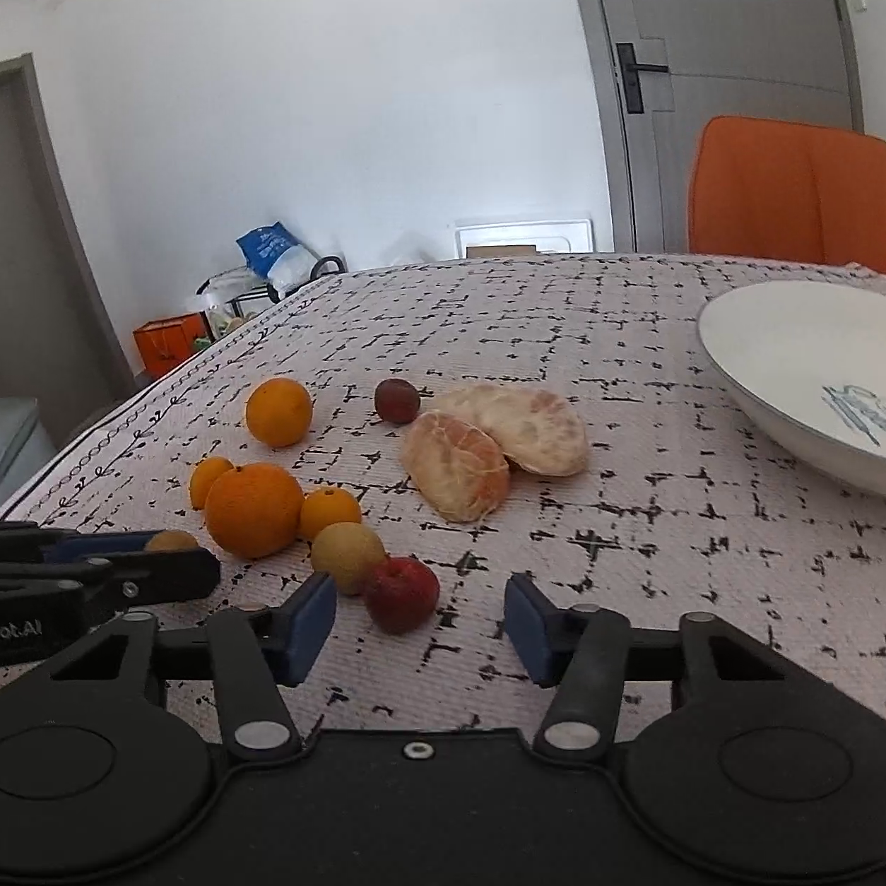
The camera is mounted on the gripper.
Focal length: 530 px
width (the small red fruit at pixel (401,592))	2.5 centimetres
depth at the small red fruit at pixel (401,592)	16.2 centimetres
